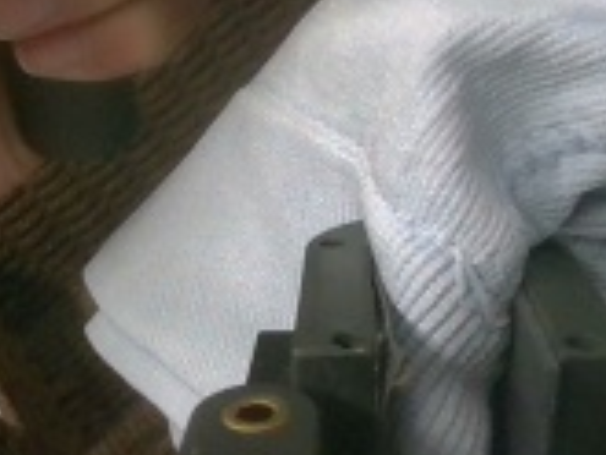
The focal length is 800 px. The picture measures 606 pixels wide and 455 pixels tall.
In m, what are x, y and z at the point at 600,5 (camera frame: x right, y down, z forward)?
(0.037, -0.028, 0.098)

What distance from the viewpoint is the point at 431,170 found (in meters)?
0.093

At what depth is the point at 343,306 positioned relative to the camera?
8.5cm

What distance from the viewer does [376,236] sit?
3.74 inches

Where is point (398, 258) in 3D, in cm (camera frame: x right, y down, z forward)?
(1.1, 0.4, 9.1)

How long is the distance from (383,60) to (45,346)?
1.266 feet

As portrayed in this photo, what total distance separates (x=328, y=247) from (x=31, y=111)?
0.082 meters

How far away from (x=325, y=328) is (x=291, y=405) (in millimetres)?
11

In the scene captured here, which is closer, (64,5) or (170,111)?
(64,5)

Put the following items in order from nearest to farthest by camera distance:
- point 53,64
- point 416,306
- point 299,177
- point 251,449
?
point 251,449 → point 416,306 → point 299,177 → point 53,64

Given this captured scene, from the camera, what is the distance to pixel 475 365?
3.44 inches

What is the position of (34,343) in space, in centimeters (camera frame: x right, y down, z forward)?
(-15.0, 6.5, 45.6)

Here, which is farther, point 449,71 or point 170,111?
point 170,111

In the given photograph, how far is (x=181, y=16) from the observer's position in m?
0.151

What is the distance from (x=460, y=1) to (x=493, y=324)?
0.143 ft

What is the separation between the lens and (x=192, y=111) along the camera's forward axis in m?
0.477

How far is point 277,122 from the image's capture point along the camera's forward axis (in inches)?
5.01

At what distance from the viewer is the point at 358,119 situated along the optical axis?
0.114 m

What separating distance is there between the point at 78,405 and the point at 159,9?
0.308 metres

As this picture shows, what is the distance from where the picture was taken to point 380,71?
110mm

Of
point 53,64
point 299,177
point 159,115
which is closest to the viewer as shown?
point 299,177

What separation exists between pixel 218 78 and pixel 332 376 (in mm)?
417
